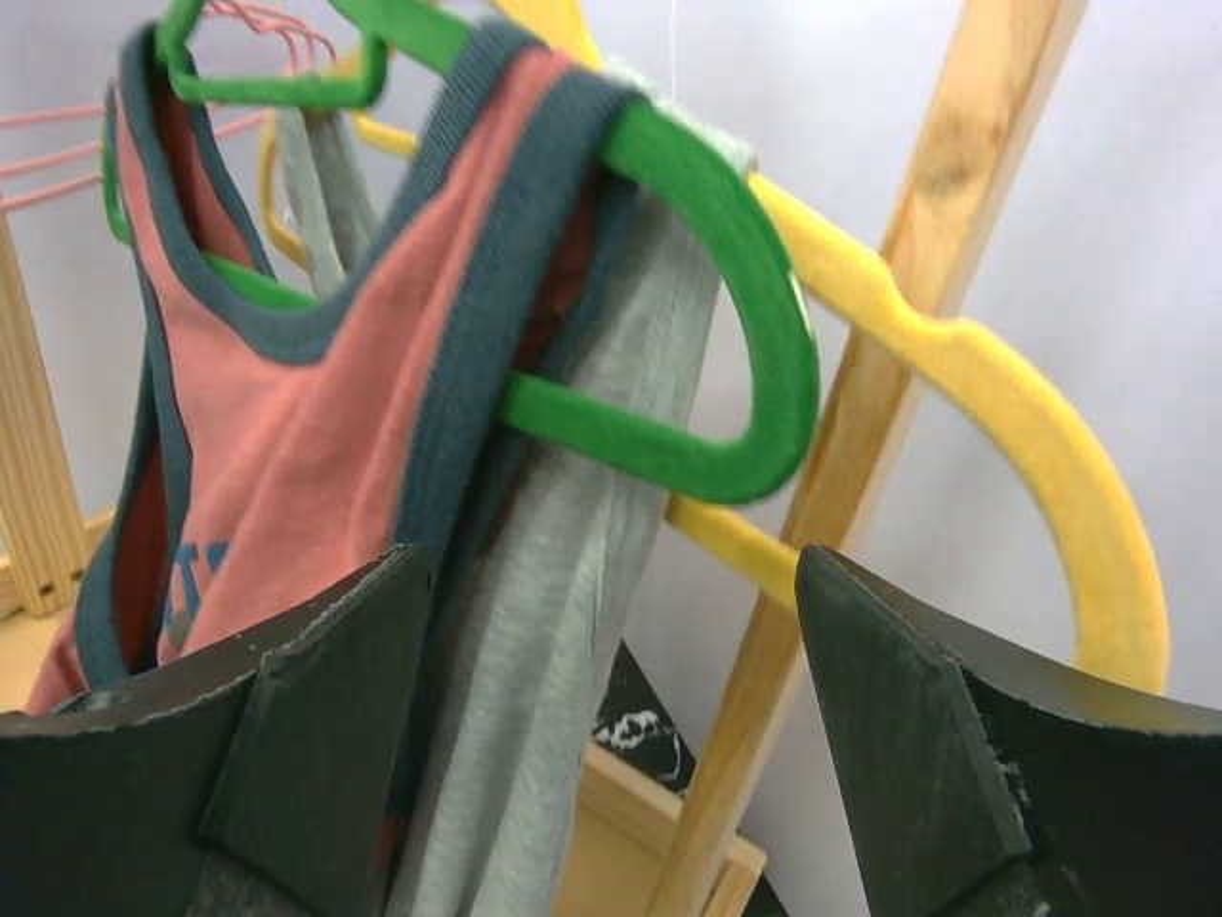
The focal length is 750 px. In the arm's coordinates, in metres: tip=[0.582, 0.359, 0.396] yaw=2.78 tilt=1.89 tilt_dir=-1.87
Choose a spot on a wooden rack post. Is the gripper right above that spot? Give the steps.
Wooden rack post: pixel (1012, 42)
Where the gripper would land: (543, 865)
Error right in the picture ≈ 0.057 m
Error up in the picture ≈ 0.036 m
Picture right, in the arm's axes = (cos(yaw), sin(yaw)) = (cos(2.78), sin(2.78)) = (-0.935, 0.354)
Picture up, in the arm's axes = (-sin(yaw), cos(yaw)) = (-0.354, -0.935)
Move = error right * picture right + error up * picture up = 0.057 * (-0.935, 0.354) + 0.036 * (-0.354, -0.935) = (-0.066, -0.013) m
Target = tip + move = (0.582, 0.359) + (-0.066, -0.013) = (0.516, 0.346) m
Length of the move = sqrt((-0.066)^2 + (-0.013)^2) = 0.067 m
Lined up (within 0.02 m)? 0.067 >= 0.02, so no
